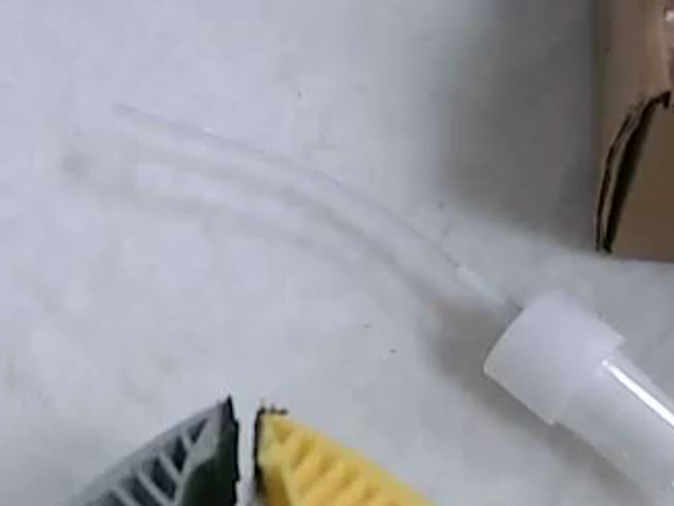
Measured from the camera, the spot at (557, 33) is 233 mm away.
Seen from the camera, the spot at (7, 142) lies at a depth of 230 mm.
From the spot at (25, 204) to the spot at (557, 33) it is 137 mm.
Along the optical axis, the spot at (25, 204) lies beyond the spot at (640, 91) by 57 mm.
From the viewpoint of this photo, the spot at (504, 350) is 180 mm away.
